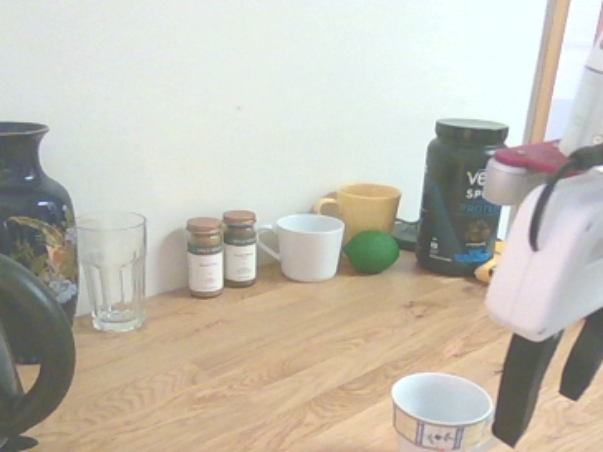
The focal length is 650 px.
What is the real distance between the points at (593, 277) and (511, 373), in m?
0.082
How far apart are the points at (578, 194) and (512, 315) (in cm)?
6.7
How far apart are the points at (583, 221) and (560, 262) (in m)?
0.022
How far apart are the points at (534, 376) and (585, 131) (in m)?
0.140
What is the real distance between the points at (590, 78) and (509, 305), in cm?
13.1
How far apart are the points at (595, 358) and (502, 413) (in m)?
0.093
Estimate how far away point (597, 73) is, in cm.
34.7
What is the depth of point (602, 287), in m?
0.359
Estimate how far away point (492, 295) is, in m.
0.341
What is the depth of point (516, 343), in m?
0.385
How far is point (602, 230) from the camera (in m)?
0.318
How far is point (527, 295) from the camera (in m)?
0.326
